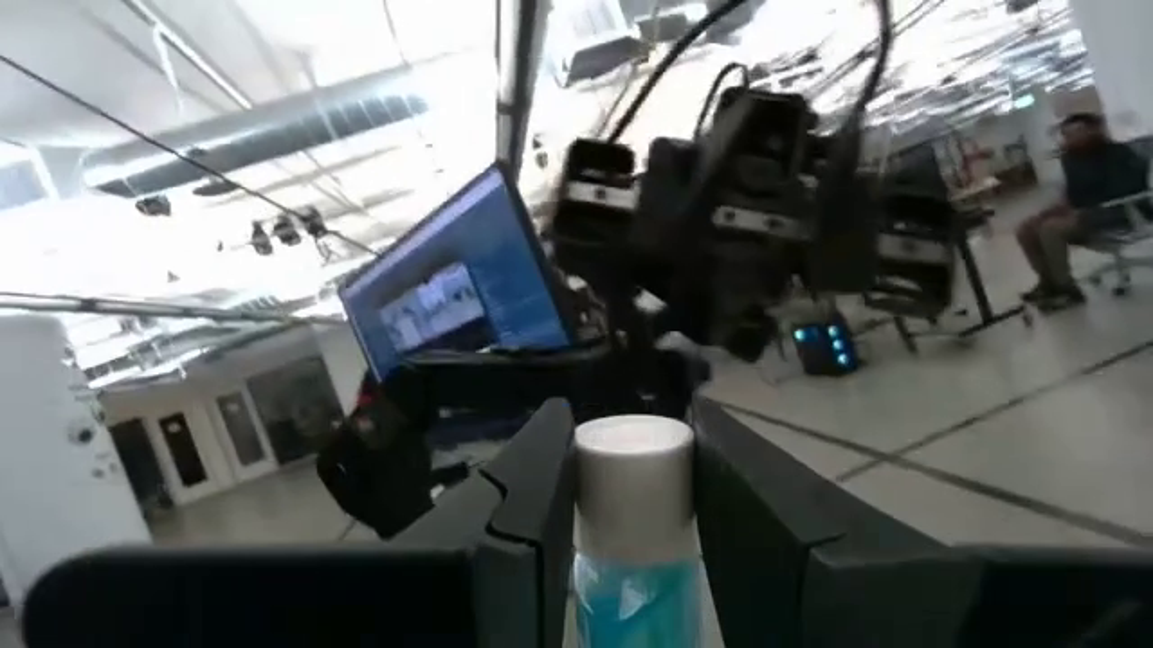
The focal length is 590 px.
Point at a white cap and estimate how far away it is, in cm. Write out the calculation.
Position in the image: (635, 449)
Edge pixels: (633, 416), (636, 563)
Size in pixels = sqrt((636 - 633)^2 + (563 - 416)^2) = 147 px
True size ≈ 2.5 cm
Distance from the camera = focal length * true size / size in pixels = 590 * 2.5 / 147 = 10.0 cm
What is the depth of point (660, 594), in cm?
9.7
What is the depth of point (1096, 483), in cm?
220.1
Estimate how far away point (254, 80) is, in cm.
314.4
